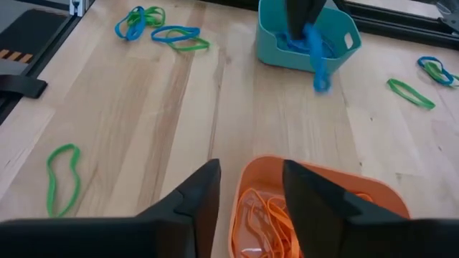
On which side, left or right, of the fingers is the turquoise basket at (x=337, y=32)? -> Right.
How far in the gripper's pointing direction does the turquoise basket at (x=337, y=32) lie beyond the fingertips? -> 323 mm.
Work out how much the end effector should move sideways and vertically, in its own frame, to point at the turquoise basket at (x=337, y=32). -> Right by 167 mm and up by 74 mm.
